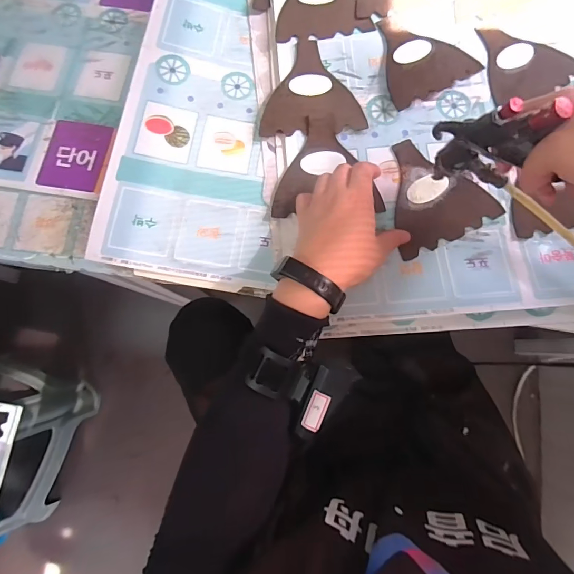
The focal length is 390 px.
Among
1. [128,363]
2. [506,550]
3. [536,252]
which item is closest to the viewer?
[506,550]

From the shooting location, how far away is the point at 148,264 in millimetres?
421

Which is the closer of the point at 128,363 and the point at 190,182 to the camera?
the point at 190,182

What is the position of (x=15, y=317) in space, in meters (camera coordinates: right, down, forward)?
(-0.860, 0.088, 1.262)

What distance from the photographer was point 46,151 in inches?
17.71

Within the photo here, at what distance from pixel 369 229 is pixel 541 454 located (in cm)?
102.2

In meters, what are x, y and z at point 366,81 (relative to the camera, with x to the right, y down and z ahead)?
(0.094, -0.244, 0.439)

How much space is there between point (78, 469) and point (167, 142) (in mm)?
1055

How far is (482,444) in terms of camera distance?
554 millimetres

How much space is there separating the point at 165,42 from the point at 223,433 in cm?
43.6

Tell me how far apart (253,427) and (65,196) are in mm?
329

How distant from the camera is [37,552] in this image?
1.148 meters

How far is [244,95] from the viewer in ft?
1.483

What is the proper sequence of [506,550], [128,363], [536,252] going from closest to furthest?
[506,550]
[536,252]
[128,363]

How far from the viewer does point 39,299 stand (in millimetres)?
1224

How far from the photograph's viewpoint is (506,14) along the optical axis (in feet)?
1.475

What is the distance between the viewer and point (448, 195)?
420 millimetres

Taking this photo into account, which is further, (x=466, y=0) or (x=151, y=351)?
(x=151, y=351)

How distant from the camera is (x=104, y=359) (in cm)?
113.9

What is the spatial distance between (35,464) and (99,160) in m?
0.897

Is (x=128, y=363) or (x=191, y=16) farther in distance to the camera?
(x=128, y=363)

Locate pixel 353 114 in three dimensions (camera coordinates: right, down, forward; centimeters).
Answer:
(7.7, -20.1, 43.2)

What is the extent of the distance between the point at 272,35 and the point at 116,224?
11.53 inches
